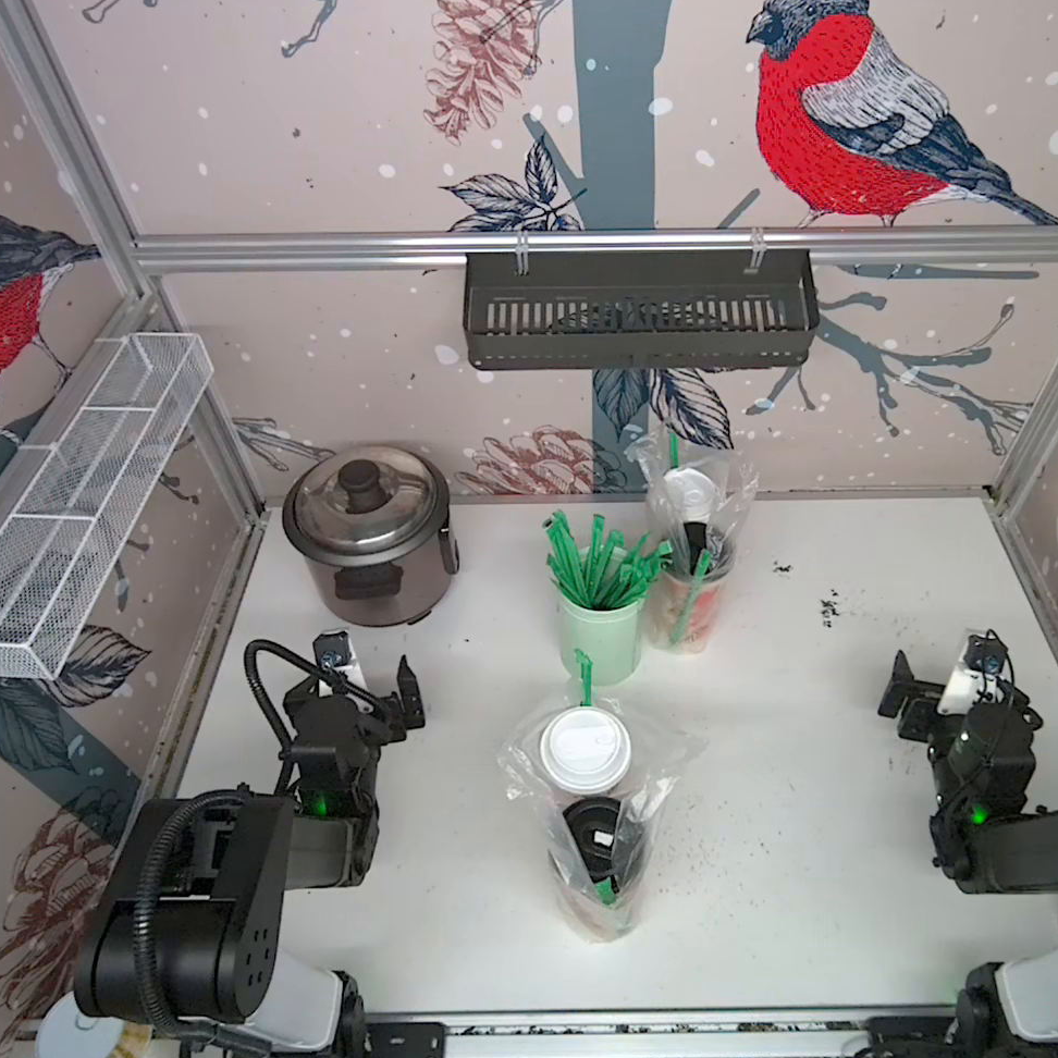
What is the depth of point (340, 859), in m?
0.67
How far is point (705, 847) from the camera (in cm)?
89.0
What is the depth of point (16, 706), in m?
0.79
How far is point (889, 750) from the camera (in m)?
0.97
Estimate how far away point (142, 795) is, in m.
0.99
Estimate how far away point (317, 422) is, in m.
1.18
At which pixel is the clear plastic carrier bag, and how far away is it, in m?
(699, 493), 0.992 m
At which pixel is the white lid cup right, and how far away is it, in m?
(694, 490), 0.996 m
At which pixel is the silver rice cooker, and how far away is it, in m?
(376, 537), 0.938 m
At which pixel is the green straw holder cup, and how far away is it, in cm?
(611, 637), 96.4 cm
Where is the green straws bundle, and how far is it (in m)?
(605, 573), 0.980 m
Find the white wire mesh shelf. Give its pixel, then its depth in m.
(138, 386), 0.931 m
